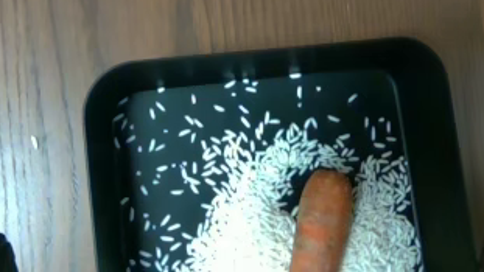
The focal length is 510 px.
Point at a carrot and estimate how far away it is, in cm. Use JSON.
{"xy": [327, 195], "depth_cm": 26.4}
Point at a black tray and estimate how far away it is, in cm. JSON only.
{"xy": [389, 70], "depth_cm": 29.9}
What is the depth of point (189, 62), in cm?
26.1
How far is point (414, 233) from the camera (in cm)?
29.3
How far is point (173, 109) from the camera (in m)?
0.28
